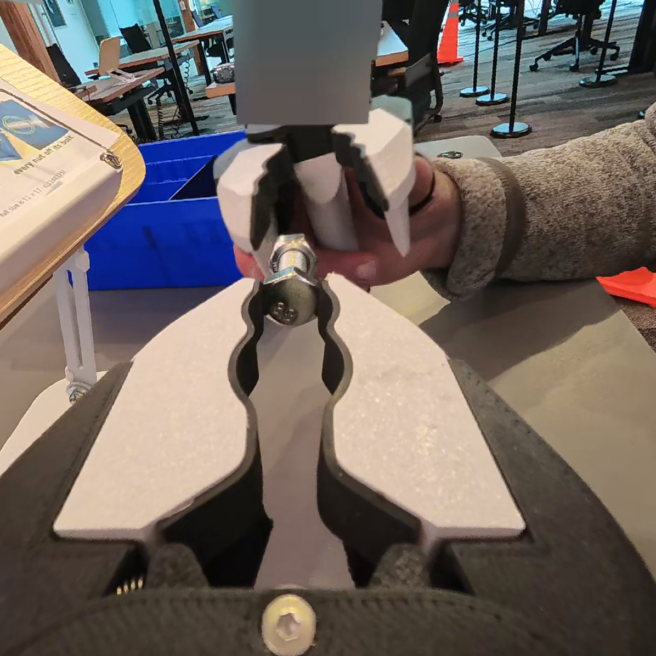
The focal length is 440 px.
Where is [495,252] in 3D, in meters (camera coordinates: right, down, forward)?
(0.114, -0.054, 0.320)

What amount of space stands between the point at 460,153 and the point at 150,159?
0.44 m

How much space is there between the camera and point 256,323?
11.3 cm

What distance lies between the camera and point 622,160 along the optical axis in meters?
0.35

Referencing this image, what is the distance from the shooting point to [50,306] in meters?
0.47

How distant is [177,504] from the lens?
6.4cm

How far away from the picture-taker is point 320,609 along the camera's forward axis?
5.1 centimetres

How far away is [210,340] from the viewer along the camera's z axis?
3.83 inches

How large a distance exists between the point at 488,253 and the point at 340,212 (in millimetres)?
119

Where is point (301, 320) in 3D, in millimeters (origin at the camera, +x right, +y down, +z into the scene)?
(-9, -3, 133)

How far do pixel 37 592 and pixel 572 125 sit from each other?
3484mm

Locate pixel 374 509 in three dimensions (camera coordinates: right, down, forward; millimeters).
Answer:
(6, 27, 67)

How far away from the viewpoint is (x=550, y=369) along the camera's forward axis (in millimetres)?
313

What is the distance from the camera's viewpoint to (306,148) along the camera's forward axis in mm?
235

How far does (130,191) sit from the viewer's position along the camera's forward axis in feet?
0.86
